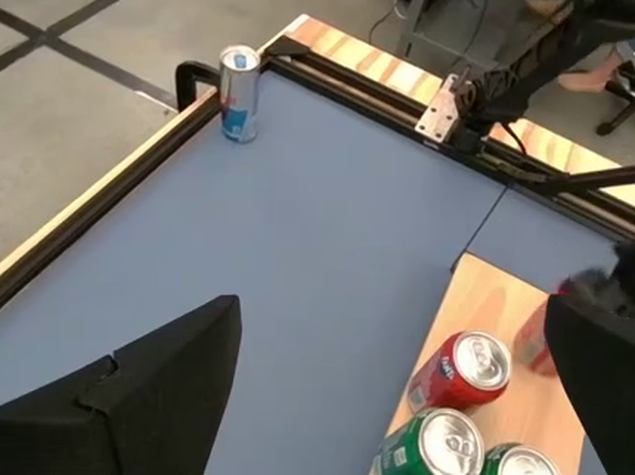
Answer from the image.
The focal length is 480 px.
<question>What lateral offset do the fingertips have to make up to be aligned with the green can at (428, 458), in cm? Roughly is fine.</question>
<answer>Looks like 5 cm right.</answer>
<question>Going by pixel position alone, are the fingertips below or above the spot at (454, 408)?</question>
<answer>In the image, the fingertips are above the spot at (454, 408).</answer>
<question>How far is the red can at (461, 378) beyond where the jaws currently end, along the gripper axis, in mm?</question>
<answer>Approx. 240 mm.</answer>
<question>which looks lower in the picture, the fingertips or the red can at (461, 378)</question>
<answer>The red can at (461, 378) is lower in the picture.</answer>
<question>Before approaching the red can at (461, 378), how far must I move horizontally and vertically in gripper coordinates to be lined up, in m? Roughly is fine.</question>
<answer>Shift 0.08 m right and 0.20 m down.</answer>
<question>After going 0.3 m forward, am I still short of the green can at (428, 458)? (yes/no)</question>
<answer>no</answer>
